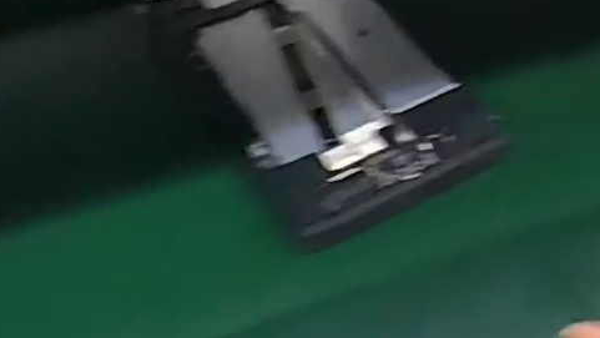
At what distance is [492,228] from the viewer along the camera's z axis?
0.442m

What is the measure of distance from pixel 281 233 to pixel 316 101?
10.1 cm

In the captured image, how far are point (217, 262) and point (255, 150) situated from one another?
0.252 feet

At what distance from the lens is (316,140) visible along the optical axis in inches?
18.78

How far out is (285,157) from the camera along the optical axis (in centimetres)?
47.1

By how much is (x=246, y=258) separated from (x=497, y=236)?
0.462 ft

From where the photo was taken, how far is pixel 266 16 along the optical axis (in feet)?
1.778

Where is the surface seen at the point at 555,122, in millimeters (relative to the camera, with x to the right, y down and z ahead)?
(158, -29, 485)

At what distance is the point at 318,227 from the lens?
0.449 metres

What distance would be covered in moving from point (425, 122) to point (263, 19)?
14.2 centimetres

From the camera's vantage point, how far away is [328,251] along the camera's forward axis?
0.445 m

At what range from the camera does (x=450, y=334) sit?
0.409 meters

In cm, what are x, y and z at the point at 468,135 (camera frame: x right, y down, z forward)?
(10.3, -2.1, 47.9)

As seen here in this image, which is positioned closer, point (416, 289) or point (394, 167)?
point (416, 289)

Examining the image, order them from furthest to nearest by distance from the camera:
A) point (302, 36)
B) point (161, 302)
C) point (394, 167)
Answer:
point (302, 36) > point (394, 167) > point (161, 302)

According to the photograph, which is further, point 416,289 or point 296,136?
point 296,136

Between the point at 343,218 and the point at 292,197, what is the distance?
0.033 meters

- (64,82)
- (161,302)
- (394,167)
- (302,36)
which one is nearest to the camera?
(161,302)

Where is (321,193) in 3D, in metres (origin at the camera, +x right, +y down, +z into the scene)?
(0.012, 0.015, 0.458)

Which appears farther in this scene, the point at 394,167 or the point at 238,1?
the point at 238,1

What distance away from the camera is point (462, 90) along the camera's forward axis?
0.499m

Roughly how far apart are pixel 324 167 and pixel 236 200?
0.057 m

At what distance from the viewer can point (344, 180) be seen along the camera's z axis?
461 mm
